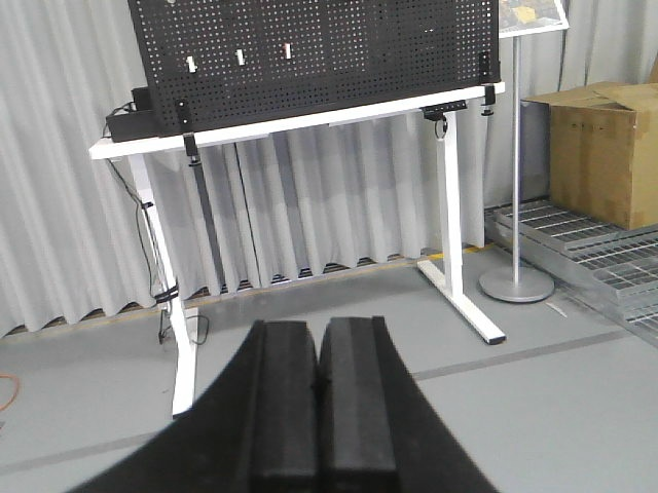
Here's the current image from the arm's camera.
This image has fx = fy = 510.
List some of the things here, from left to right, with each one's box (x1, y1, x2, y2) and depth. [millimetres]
1. grey curtain: [0, 0, 658, 335]; 2180 mm
2. black box: [106, 110, 159, 143]; 1366 mm
3. black pegboard: [129, 0, 500, 135]; 1336 mm
4. metal sign stand: [479, 37, 554, 303]; 1997 mm
5. grey wire tray: [486, 215, 658, 309]; 1773 mm
6. grey wire tray: [494, 200, 658, 258]; 1962 mm
7. cardboard box: [526, 82, 658, 229]; 1918 mm
8. grey wire tray: [576, 289, 658, 321]; 1690 mm
9. grey wire tray: [626, 304, 658, 333]; 1689 mm

